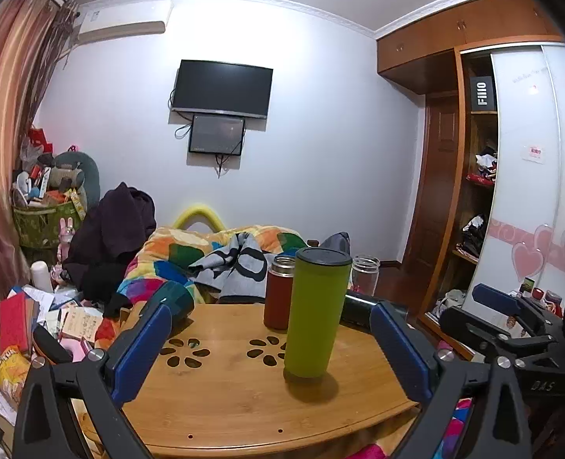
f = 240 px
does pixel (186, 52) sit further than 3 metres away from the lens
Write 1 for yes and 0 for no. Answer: 0
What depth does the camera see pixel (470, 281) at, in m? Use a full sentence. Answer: Pixel (470, 281) has a depth from the camera of 1.46 metres.
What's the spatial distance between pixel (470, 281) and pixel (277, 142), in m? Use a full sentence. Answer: Measured point to point, pixel (470, 281) and pixel (277, 142) are 1.96 metres apart.
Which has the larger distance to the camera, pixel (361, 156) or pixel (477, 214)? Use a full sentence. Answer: Of pixel (361, 156) and pixel (477, 214), the more remote from the camera is pixel (361, 156).
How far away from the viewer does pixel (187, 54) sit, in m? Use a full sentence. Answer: The range from the camera to pixel (187, 54) is 1.45 metres.
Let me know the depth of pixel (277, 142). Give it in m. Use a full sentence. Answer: In this image, the depth of pixel (277, 142) is roughly 1.89 metres.
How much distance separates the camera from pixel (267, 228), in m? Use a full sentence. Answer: The camera sees pixel (267, 228) at a depth of 1.25 metres.
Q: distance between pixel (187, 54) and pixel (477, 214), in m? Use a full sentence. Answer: The straight-line distance between pixel (187, 54) and pixel (477, 214) is 2.59 metres.
